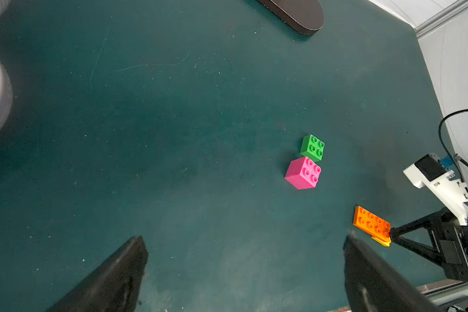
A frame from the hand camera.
Prompt: Could you tell me the width of the pink brick at <302, 172>?
Response: approx. 0.046 meters

Prompt: Can you tell how far the pink brick at <302, 172> is from the camera?
Response: approx. 0.311 meters

Prompt: What depth would a depth sensor at the camera report for the green brick at <313, 145>?
Response: approx. 0.356 meters

